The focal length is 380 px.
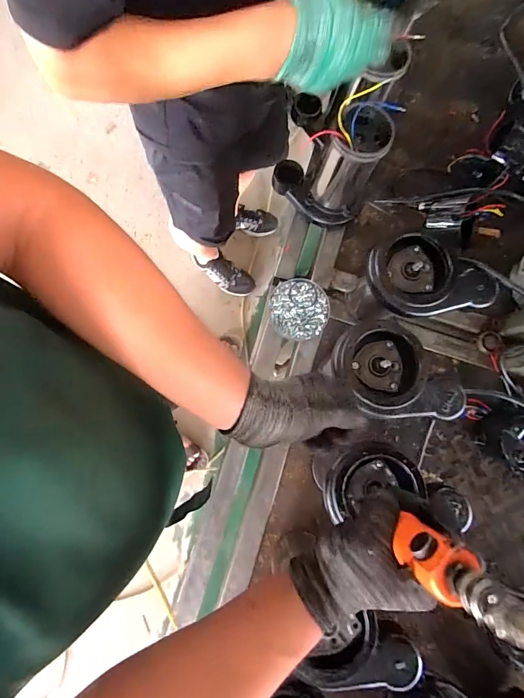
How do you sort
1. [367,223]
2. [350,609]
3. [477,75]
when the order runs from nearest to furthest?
[350,609]
[367,223]
[477,75]

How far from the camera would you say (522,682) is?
61.4 centimetres

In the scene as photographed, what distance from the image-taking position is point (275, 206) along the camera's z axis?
159.0 centimetres

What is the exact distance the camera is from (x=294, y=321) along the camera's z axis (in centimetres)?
66.2

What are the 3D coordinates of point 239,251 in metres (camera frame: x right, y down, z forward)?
(-0.095, -0.397, 1.537)

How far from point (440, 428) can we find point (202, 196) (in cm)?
63.0

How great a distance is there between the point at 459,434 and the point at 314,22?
63.4 cm

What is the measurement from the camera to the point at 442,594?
26.9 cm

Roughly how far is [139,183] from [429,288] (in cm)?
142.9

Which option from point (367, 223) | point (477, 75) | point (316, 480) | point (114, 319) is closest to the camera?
point (114, 319)

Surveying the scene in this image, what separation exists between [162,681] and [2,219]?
0.365 meters

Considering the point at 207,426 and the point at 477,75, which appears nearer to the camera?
the point at 477,75

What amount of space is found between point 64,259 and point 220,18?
1.025 ft

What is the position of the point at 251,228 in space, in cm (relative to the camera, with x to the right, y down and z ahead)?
(-4.6, -47.5, 148.5)

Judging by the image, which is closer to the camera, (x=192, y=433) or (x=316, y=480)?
(x=316, y=480)

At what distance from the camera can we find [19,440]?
22.6cm

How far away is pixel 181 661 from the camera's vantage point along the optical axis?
315 millimetres

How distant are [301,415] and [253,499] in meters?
0.335

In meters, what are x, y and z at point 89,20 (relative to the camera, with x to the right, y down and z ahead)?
(-0.173, -0.328, 0.360)

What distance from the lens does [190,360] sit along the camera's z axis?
0.329m

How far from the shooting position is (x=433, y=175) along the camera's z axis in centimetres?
73.9

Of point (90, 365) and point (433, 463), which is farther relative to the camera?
point (433, 463)

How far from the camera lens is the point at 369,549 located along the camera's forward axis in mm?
318
